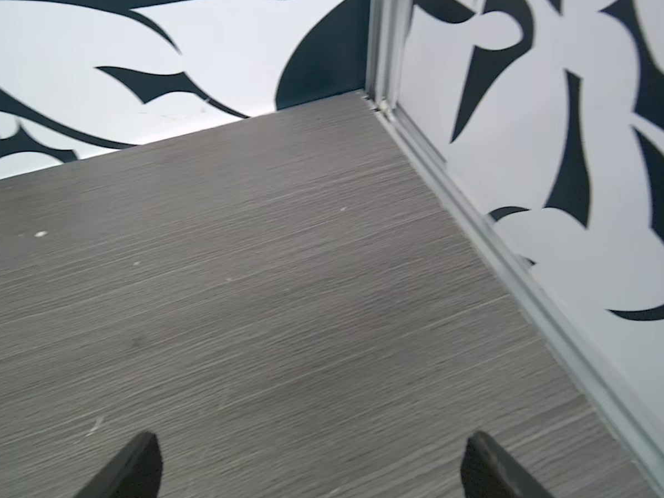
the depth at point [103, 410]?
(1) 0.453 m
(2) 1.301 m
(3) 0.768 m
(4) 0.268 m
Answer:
(4) 0.268 m
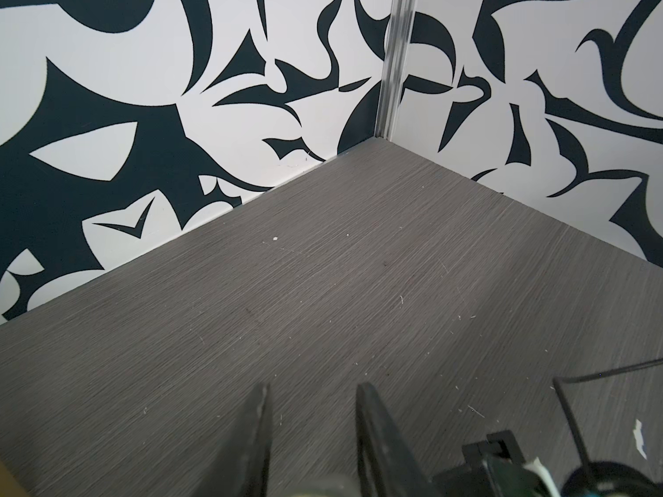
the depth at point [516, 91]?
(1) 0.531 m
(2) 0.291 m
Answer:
(1) 0.531 m
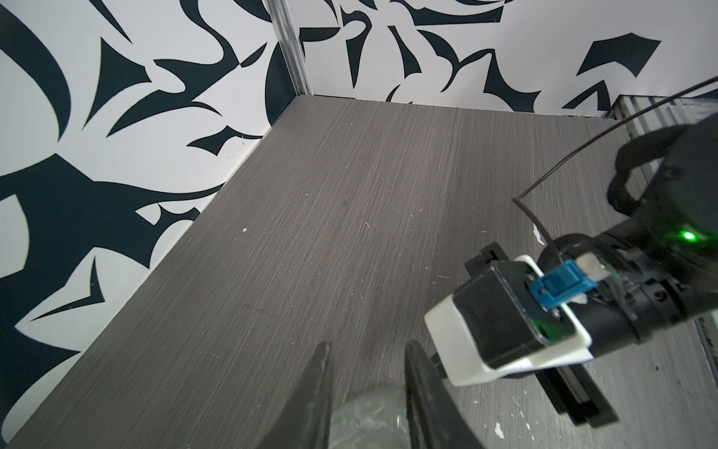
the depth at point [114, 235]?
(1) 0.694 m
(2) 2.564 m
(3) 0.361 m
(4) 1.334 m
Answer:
(3) 0.361 m
